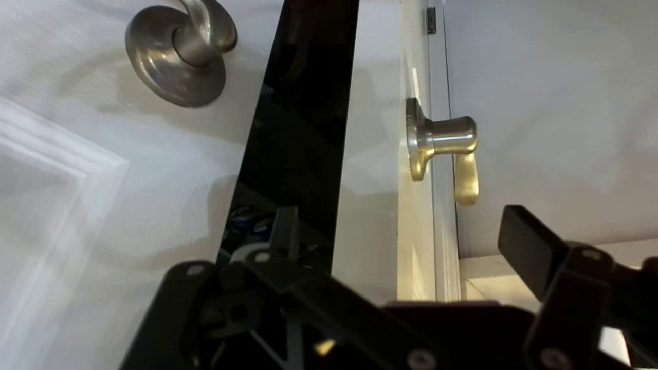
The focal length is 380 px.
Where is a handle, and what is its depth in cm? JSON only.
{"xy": [206, 37], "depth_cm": 21.7}
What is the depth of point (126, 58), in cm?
21.7
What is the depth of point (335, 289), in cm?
9.3
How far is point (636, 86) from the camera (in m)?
0.698
